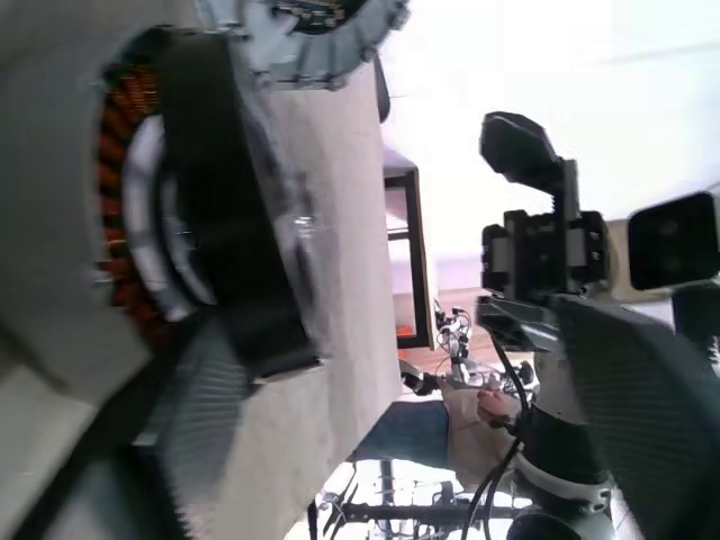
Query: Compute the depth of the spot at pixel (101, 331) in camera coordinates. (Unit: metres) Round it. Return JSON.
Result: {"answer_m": 0.08}
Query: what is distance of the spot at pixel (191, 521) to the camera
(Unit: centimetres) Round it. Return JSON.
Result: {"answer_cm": 7}
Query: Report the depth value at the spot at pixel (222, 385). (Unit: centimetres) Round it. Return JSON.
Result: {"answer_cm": 8}
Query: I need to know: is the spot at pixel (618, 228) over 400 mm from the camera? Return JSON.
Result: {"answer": false}
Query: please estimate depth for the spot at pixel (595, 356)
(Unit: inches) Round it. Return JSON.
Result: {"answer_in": 3}
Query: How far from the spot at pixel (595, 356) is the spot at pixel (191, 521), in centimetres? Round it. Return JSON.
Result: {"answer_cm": 8}
